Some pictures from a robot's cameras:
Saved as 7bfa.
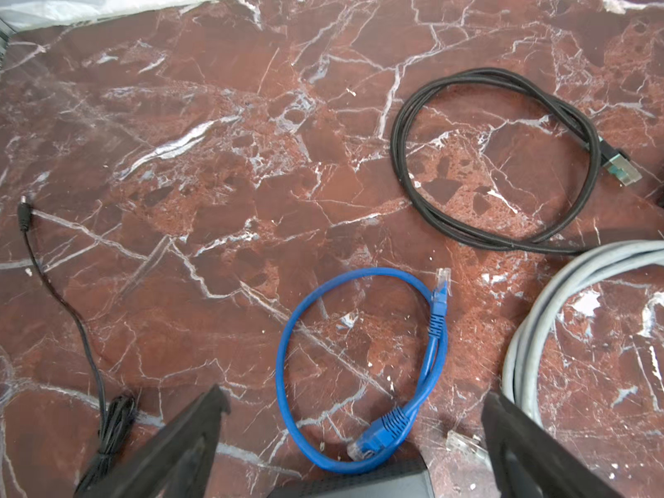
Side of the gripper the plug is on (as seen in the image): left
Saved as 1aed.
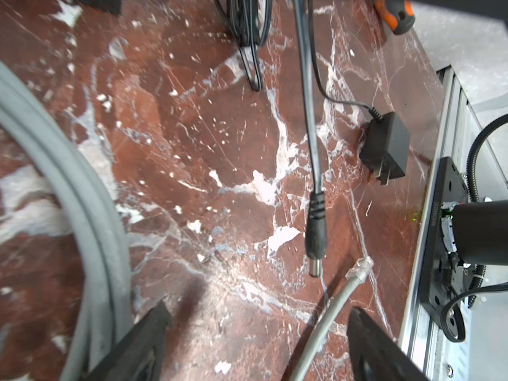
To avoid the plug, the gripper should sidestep left.
